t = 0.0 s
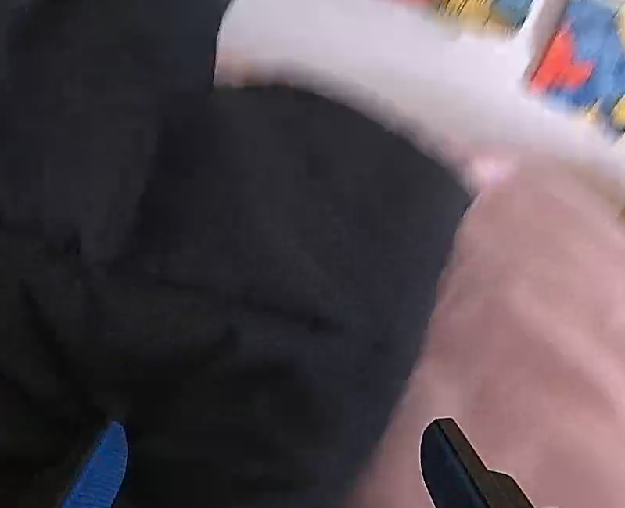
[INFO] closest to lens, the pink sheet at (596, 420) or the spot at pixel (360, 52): the pink sheet at (596, 420)
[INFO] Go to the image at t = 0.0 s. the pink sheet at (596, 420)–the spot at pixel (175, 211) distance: 18 cm
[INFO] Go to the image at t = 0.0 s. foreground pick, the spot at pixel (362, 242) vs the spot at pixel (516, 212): the spot at pixel (362, 242)
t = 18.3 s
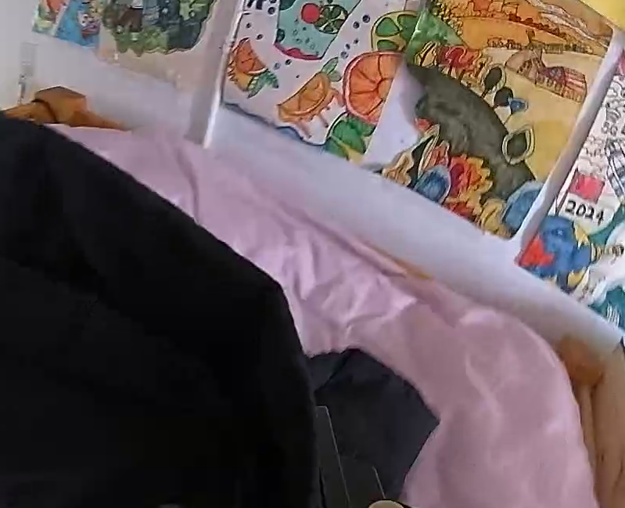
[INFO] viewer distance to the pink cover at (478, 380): 51 cm
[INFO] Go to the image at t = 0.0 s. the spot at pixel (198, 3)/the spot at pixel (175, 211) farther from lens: the spot at pixel (198, 3)
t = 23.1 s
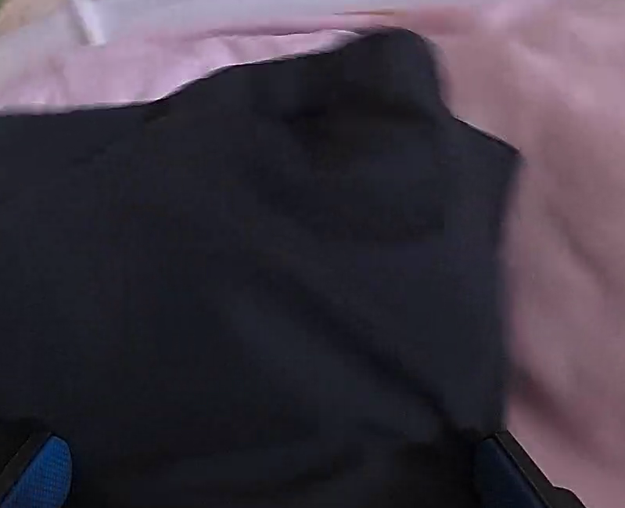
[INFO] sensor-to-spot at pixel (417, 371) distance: 12 cm
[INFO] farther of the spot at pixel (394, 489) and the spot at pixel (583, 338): the spot at pixel (583, 338)
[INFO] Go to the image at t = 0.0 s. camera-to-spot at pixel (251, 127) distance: 19 cm
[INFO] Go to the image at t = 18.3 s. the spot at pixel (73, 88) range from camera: 88 cm
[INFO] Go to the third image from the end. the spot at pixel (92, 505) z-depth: 8 cm
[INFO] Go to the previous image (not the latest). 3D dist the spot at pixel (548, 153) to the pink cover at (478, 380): 33 cm
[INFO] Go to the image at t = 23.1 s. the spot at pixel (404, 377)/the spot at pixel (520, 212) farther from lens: the spot at pixel (520, 212)
